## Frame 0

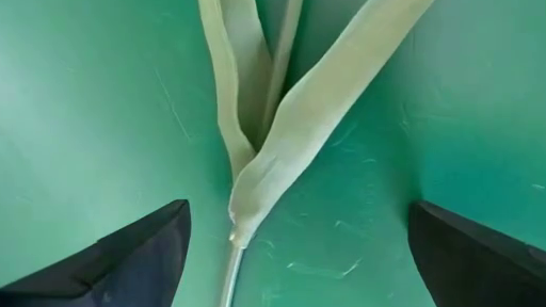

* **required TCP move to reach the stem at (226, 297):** Left by 2.6cm; down by 3.7cm; forward by 0.3cm.
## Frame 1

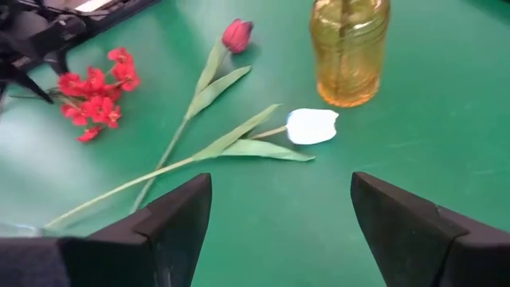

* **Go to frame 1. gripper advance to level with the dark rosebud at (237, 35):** 26.8cm.
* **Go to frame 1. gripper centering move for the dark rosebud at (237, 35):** Left by 3.0cm; up by 6.9cm.
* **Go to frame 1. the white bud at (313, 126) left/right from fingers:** Right by 4.7cm.
